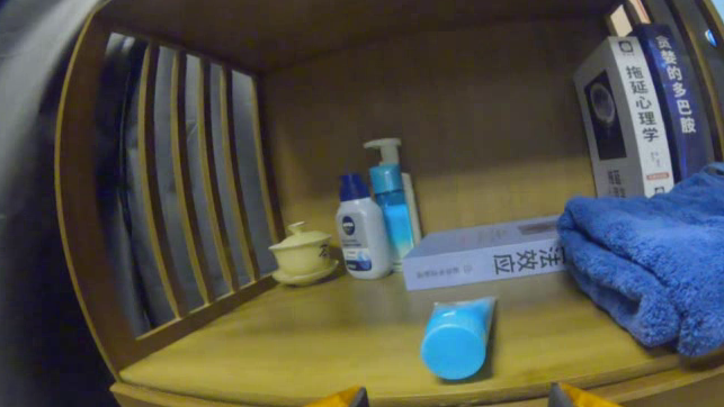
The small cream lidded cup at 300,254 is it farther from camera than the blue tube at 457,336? yes
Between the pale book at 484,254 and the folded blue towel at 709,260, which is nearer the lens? folded blue towel
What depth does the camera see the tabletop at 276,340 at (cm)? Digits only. 27.2
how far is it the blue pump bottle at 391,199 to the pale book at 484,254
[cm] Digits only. 15.5
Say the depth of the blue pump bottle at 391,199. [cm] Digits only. 43.6
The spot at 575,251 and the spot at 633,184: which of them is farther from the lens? spot at 633,184
